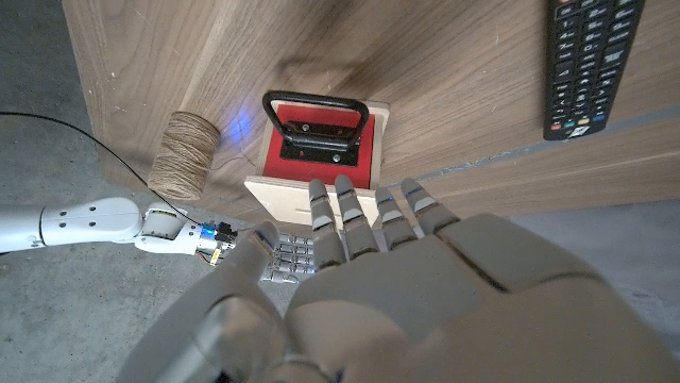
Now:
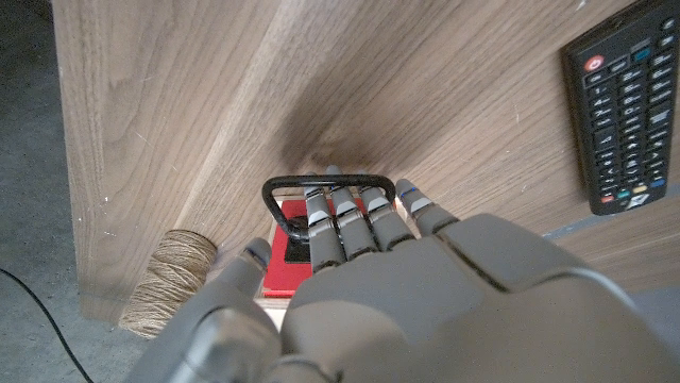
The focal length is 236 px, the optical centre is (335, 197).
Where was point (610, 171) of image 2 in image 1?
[562, 103]
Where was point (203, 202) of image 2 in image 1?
[205, 88]
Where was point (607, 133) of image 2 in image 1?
[565, 67]
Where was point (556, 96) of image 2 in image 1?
[536, 21]
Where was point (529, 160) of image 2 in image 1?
[502, 82]
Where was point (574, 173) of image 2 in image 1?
[539, 100]
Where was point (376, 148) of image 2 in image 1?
[365, 54]
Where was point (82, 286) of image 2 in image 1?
[101, 154]
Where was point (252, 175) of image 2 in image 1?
[249, 66]
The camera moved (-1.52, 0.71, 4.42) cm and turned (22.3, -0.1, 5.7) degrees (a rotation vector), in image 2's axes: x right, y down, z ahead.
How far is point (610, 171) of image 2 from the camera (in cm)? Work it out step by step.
Match in image 1: (562, 103)
Lens distortion: small, but non-square pixels can throw off triangulation
Depth ≈ 18.3 cm
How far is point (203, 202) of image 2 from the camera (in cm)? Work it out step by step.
Match in image 1: (205, 88)
Lens distortion: small, but non-square pixels can throw off triangulation
Depth ≈ 26.7 cm
